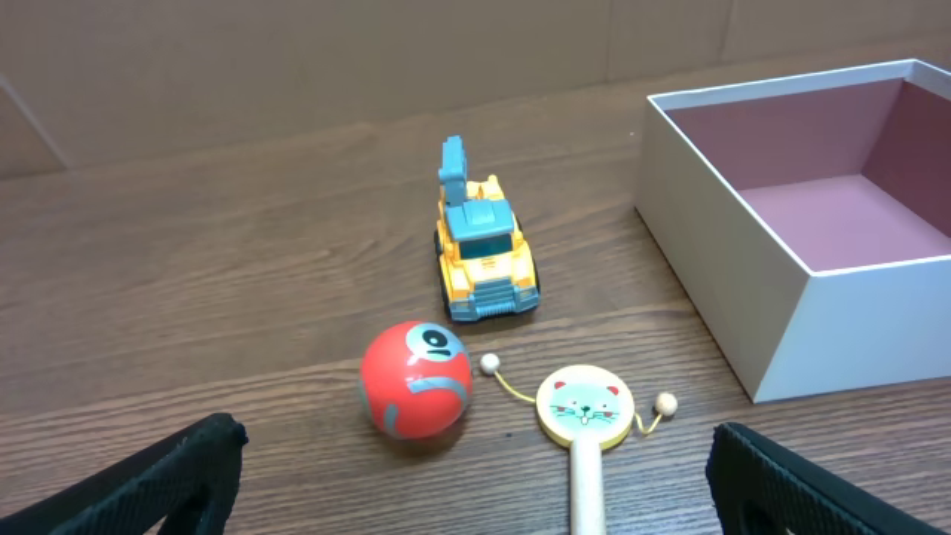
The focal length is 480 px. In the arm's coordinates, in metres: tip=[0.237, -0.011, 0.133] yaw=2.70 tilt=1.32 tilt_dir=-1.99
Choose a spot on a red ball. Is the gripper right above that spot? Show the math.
Red ball: at (416, 381)
Spot straight below the gripper: below the image
Error right in the image ≈ -0.037 m
Error up in the image ≈ 0.086 m
Image right, in the arm's axes = (cos(yaw), sin(yaw)) = (cos(2.70), sin(2.70)) = (-0.904, 0.427)
Image up, in the arm's axes = (-sin(yaw), cos(yaw)) = (-0.427, -0.904)
Move = error right · image right + error up · image up = -0.037 · (-0.904, 0.427) + 0.086 · (-0.427, -0.904) = (-0.003, -0.094) m
Target = tip + move = (0.237, -0.011) + (-0.003, -0.094) = (0.234, -0.105) m
Distance to move = √((-0.003)² + (-0.094)²) = 0.094 m
Lined up (within 0.02 m)? 0.094 ≥ 0.02, so no
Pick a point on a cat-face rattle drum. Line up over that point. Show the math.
Cat-face rattle drum: at (586, 416)
Spot straight below the gripper: below the image
Error right in the image ≈ 0.043 m
Error up in the image ≈ 0.088 m
Image right, in the arm's axes = (cos(yaw), sin(yaw)) = (cos(2.70), sin(2.70)) = (-0.904, 0.427)
Image up, in the arm's axes = (-sin(yaw), cos(yaw)) = (-0.427, -0.904)
Move = error right · image right + error up · image up = 0.043 · (-0.904, 0.427) + 0.088 · (-0.427, -0.904) = (-0.076, -0.061) m
Target = tip + move = (0.237, -0.011) + (-0.076, -0.061) = (0.161, -0.072) m
Distance to move = √((-0.076)² + (-0.061)²) = 0.097 m
Lined up before moving (within 0.02 m)? 0.097 ≥ 0.02, so no
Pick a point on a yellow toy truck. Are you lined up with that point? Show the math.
Yellow toy truck: at (482, 256)
Spot straight below the gripper: below the image
Error right in the image ≈ -0.008 m
Error up in the image ≈ 0.178 m
Image right, in the arm's axes = (cos(yaw), sin(yaw)) = (cos(2.70), sin(2.70)) = (-0.904, 0.427)
Image up, in the arm's axes = (-sin(yaw), cos(yaw)) = (-0.427, -0.904)
Move = error right · image right + error up · image up = -0.008 · (-0.904, 0.427) + 0.178 · (-0.427, -0.904) = (-0.069, -0.164) m
Target = tip + move = (0.237, -0.011) + (-0.069, -0.164) = (0.168, -0.175) m
Distance to move = √((-0.069)² + (-0.164)²) = 0.178 m
Lined up (within 0.02 m)? 0.178 ≥ 0.02, so no
